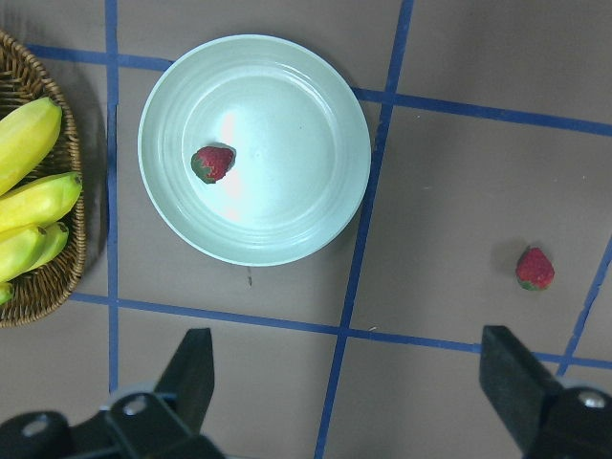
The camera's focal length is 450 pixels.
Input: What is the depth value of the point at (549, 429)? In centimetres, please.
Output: 8.6 cm
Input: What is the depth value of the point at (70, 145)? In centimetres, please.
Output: 36.6 cm
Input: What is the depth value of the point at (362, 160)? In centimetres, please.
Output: 38.3 cm
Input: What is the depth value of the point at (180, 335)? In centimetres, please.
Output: 46.9 cm
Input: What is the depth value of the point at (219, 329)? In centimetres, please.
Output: 46.6 cm
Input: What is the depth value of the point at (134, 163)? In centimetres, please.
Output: 40.8 cm
